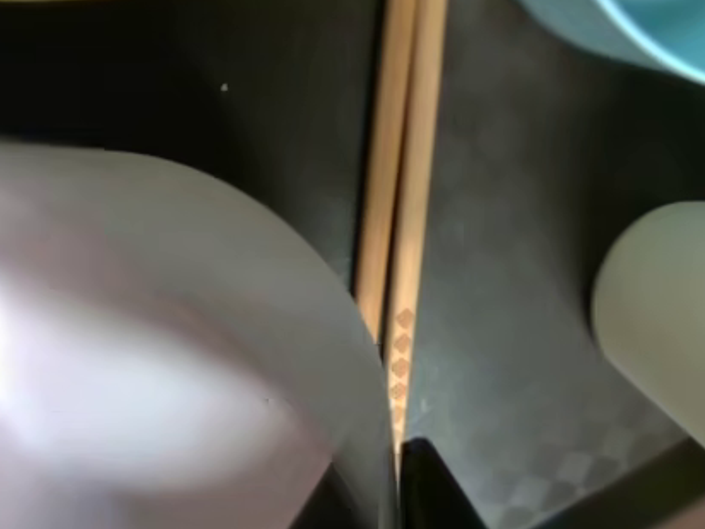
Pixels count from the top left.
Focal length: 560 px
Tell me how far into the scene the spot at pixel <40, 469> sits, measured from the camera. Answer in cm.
13 cm.

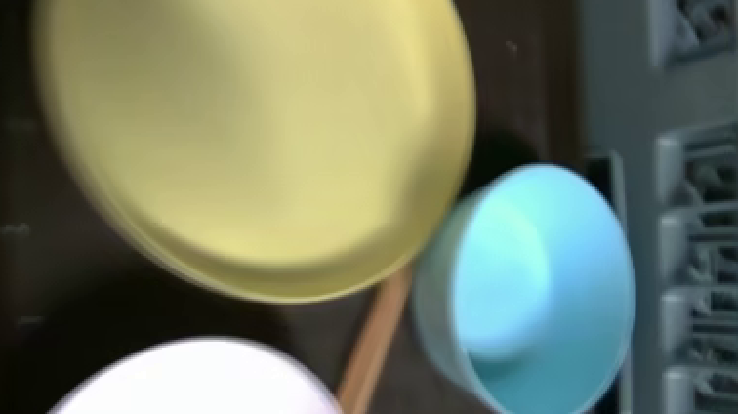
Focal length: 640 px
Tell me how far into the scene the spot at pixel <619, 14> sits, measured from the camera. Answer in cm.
36 cm.

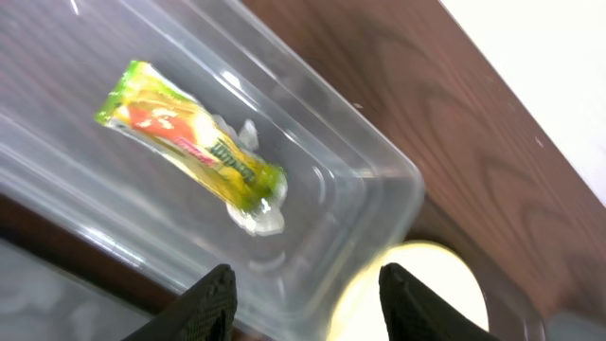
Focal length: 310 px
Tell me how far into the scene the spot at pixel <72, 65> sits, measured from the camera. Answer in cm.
22 cm.

